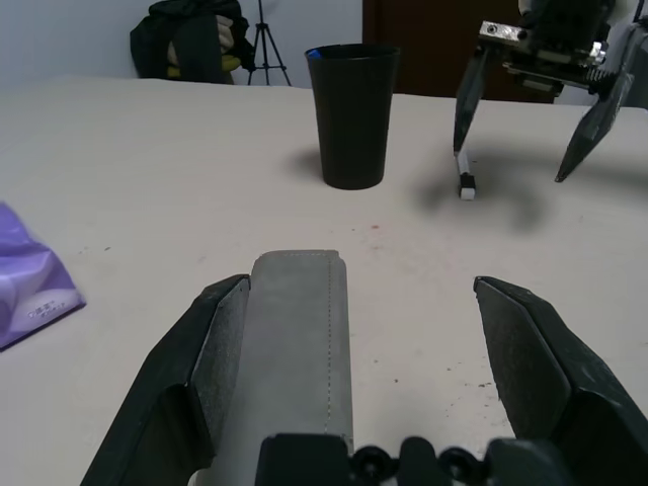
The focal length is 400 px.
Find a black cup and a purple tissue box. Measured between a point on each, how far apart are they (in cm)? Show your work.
Black cup: pixel (354, 75), depth ~ 30.5 cm
Purple tissue box: pixel (38, 293), depth ~ 22.5 cm
Difference in the image plane ~ 24.6 cm
Depth difference = 30.5 - 22.5 = 8.0 cm
Straight-line distance = sqrt(difference in the image plane**2 + depth difference**2) = sqrt(24.6**2 + 8.0**2) = 25.9 cm
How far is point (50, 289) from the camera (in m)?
0.23
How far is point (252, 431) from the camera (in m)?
0.15
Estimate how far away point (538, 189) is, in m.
0.35
